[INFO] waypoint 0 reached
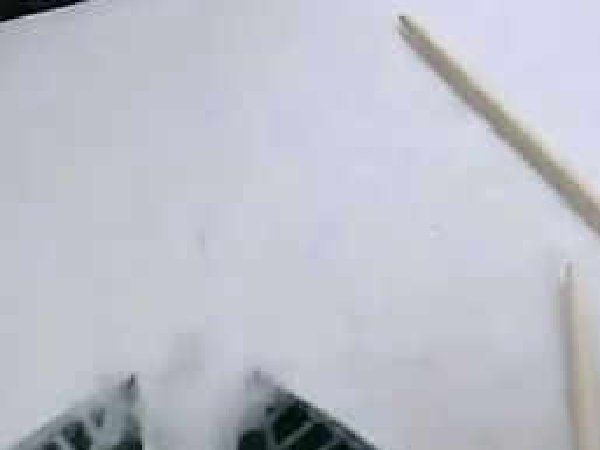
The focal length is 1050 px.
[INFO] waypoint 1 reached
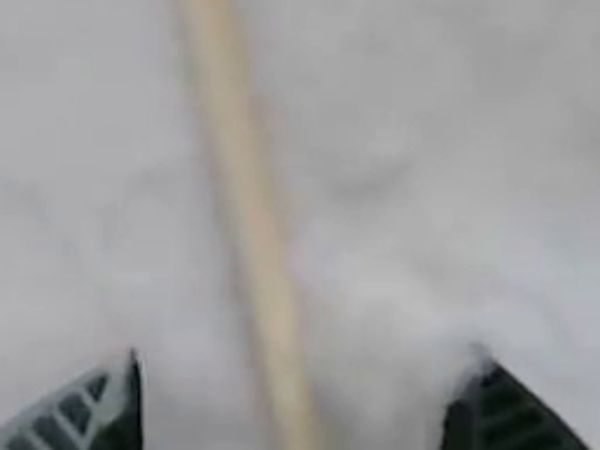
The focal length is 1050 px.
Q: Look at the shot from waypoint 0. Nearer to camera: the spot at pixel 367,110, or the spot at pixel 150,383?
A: the spot at pixel 150,383
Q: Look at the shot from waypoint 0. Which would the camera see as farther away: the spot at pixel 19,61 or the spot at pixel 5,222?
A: the spot at pixel 19,61
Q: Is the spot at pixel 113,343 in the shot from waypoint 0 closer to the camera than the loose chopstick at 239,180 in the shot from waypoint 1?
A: no
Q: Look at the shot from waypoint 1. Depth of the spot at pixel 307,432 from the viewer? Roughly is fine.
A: 13 centimetres
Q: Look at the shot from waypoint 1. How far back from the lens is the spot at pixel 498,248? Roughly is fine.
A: 12 centimetres
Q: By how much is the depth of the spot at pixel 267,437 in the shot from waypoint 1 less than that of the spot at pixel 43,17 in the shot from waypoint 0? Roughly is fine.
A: 28 centimetres
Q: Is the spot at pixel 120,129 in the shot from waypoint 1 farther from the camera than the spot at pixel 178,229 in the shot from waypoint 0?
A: no
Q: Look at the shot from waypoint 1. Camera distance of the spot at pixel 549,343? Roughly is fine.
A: 13 centimetres
